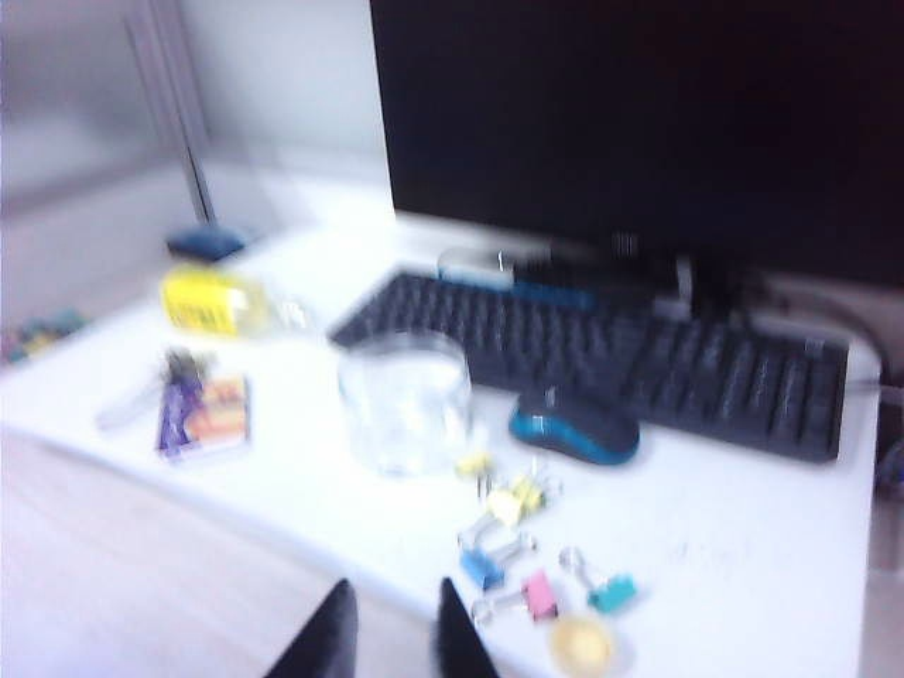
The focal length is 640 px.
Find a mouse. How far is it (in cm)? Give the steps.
Pixel: (575, 424)
Edge pixels: (516, 407), (638, 444)
Size in the image = √((638 - 516)² + (444 - 407)²) = 127 px
Real size ≈ 9.1 cm
Distance from the camera = focal length · real size / size in the image = 640 · 9.1 / 127 = 45.9 cm
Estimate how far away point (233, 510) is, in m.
0.461
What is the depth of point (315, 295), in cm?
73.7
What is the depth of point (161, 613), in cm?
44.9
